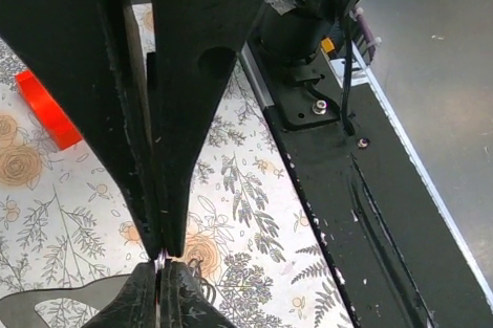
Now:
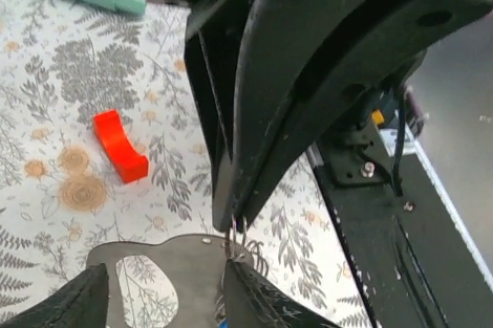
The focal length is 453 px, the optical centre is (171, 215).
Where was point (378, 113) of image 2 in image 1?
[328, 41]
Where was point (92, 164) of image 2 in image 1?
[22, 130]
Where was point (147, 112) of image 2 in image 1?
hidden
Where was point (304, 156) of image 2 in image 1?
[252, 98]
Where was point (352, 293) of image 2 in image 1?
[310, 243]
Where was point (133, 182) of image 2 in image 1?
[70, 147]
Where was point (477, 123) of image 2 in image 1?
[430, 42]
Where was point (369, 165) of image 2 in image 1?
[321, 101]
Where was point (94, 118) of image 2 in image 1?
[17, 77]
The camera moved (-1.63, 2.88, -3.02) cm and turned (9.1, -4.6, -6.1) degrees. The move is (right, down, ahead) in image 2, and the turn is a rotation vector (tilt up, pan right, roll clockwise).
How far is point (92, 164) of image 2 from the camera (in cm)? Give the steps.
In image 1: (22, 130)
Lens distortion: small
With the camera's turn undone = (22, 130) rotated by (-9.1, 4.6, 6.1) degrees = (69, 191)
Shift in y = 191 - 164 = 27 px
Pixels from centre = 191 - 215 = -24 px
Depth = (focal length × move down - pixels from centre × move ahead) / shift = (453 × 2.88 - (-24) × (-3.02)) / 27 = (1304.64 - 72.48) / 27 = 1232.16 / 27 = 45.6 cm
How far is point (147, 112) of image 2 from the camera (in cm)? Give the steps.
In image 1: hidden, so can't triangulate
Depth ≈ 49.4 cm
